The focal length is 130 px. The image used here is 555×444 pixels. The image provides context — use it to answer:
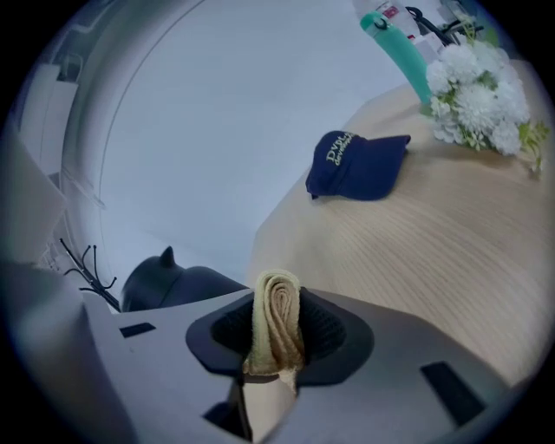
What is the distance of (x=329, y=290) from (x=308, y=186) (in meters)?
0.262

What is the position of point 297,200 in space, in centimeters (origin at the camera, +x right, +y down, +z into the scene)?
(7.1, -8.5, 51.3)

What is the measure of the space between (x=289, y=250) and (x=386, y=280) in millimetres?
250

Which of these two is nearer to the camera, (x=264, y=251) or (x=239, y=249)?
(x=264, y=251)

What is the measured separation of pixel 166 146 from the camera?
0.594m

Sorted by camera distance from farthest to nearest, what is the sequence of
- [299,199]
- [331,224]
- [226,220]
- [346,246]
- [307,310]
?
1. [226,220]
2. [299,199]
3. [331,224]
4. [346,246]
5. [307,310]

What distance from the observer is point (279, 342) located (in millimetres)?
73

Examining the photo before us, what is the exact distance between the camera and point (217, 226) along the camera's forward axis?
0.828 m

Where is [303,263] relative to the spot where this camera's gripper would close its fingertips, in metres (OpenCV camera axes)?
(0.056, 0.031, 0.154)

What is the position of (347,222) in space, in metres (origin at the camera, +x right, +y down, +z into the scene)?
(0.120, 0.000, 0.220)

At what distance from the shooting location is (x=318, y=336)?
67 millimetres

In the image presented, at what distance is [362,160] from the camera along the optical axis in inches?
7.53

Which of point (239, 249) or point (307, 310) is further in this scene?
point (239, 249)

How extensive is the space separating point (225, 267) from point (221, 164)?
0.759 meters

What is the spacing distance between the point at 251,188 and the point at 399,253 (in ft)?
2.403

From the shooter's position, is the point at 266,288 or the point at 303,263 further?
the point at 303,263

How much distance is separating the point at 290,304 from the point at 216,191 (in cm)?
79.2

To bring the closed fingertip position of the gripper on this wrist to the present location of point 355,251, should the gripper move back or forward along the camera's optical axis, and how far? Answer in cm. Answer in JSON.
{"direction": "forward", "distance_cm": 6.6}

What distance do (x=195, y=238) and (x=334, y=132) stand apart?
1.005 m

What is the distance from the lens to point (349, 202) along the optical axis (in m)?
0.244

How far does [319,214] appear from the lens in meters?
0.317

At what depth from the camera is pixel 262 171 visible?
2.327 ft

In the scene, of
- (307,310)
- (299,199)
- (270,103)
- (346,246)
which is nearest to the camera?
(307,310)

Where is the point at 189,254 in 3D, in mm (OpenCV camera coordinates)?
(-716, 256, 910)

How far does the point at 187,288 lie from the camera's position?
11.5cm

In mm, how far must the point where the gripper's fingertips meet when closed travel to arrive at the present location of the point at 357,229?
162

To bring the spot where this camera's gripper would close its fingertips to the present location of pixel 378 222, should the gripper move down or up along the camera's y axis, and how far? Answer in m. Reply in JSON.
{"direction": "up", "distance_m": 0.053}
